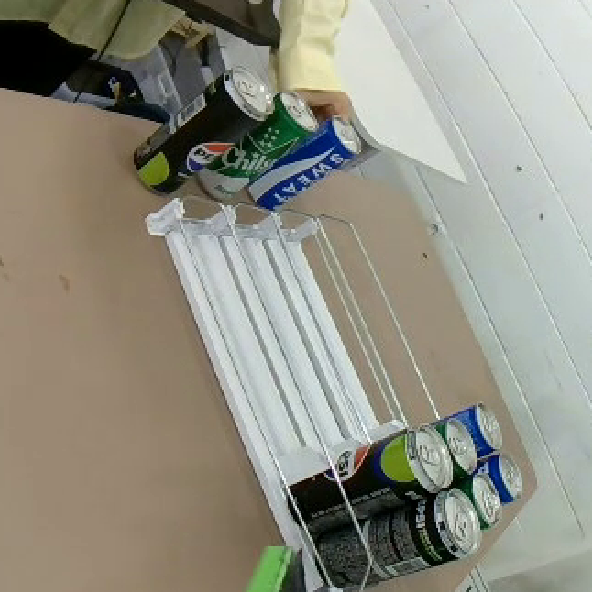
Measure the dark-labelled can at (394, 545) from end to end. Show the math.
Real size ≈ 13.5 cm
Edge pixels: (326, 570), (478, 516)
Size in the image = sqrt((478 - 326)^2 + (570 - 516)^2) = 161 px
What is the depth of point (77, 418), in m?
0.422
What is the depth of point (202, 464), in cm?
50.6
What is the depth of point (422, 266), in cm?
109.4
